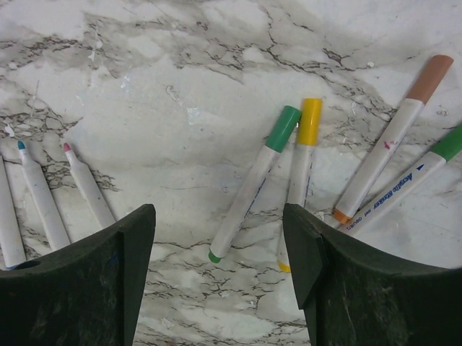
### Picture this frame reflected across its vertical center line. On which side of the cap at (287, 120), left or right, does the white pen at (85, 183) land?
right

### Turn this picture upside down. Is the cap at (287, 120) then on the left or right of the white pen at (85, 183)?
left

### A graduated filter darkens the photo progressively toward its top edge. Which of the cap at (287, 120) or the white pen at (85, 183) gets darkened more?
the cap

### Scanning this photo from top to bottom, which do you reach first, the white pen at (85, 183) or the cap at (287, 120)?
the cap

